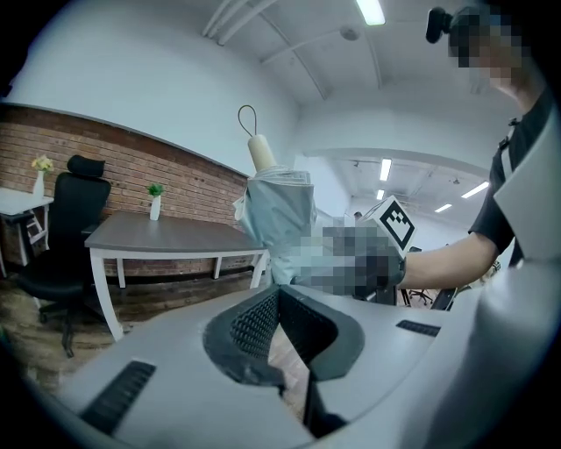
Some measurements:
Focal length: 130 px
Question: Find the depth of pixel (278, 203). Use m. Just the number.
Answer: 0.15

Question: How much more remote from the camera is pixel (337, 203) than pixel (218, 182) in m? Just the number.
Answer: 3.18

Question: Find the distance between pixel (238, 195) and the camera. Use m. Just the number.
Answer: 1.72

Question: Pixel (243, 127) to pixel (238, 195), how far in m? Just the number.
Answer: 0.84

